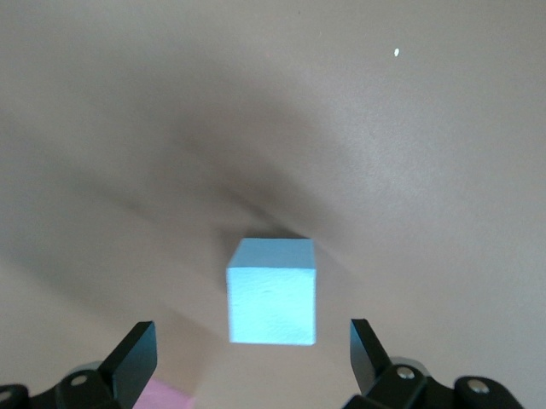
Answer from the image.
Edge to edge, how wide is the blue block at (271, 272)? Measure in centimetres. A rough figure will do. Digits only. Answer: 6
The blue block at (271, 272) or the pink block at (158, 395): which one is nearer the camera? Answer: blue block
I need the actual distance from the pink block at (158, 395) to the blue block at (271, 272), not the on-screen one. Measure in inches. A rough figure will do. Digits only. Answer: 8
